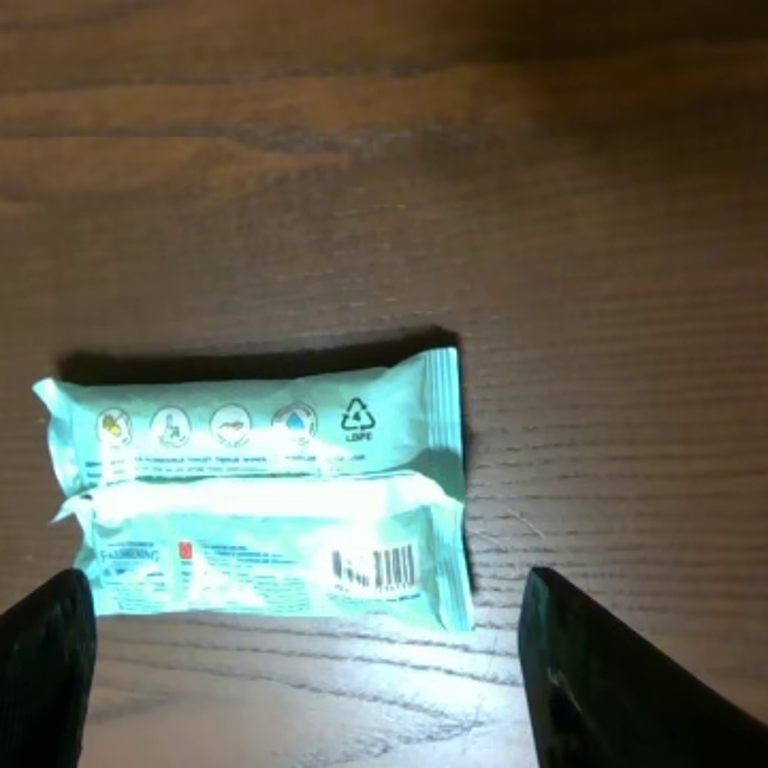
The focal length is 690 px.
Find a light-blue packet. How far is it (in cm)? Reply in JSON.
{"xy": [265, 491], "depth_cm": 20.3}
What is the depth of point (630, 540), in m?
0.200
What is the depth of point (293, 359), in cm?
21.3
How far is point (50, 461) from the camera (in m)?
0.244
